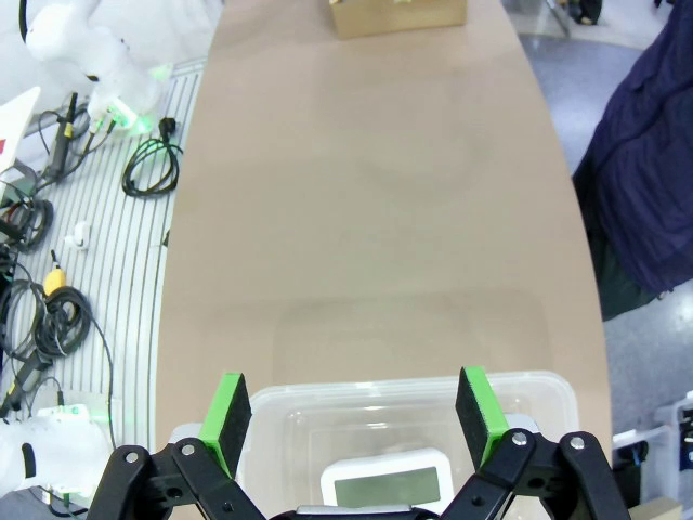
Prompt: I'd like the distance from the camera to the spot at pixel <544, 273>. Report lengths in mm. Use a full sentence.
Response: The z-distance from the camera to the spot at pixel <544, 273> is 463 millimeters.

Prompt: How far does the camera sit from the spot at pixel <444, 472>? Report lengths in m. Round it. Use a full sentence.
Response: From the viewpoint of this photo, the spot at pixel <444, 472> is 0.36 meters away.

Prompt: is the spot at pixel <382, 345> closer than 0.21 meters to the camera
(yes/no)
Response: No

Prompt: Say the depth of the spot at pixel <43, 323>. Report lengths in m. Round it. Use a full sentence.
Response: In camera coordinates, the spot at pixel <43, 323> has a depth of 0.66 meters.

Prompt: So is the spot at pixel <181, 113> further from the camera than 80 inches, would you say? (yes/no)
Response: No

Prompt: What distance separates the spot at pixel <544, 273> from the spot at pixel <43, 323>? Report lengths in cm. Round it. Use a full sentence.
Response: The spot at pixel <544, 273> and the spot at pixel <43, 323> sit about 93 centimeters from each other.

